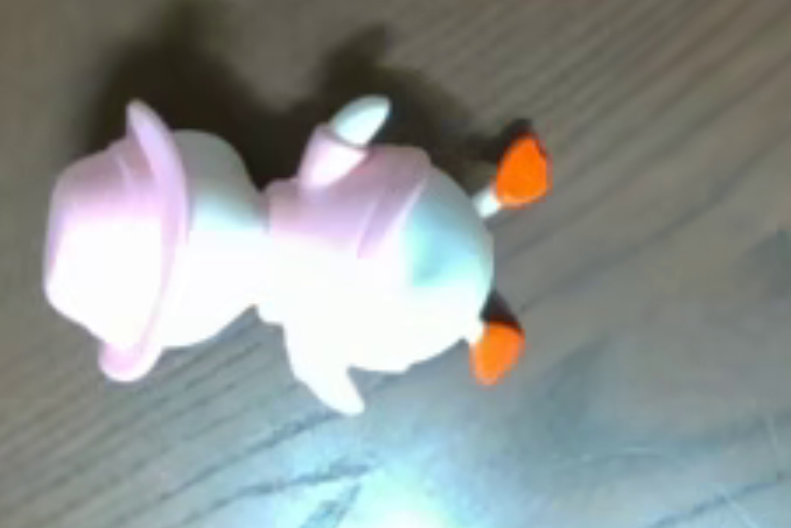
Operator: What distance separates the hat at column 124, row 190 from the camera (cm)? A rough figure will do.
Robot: 26 cm
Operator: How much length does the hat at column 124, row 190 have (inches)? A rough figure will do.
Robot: 2 in
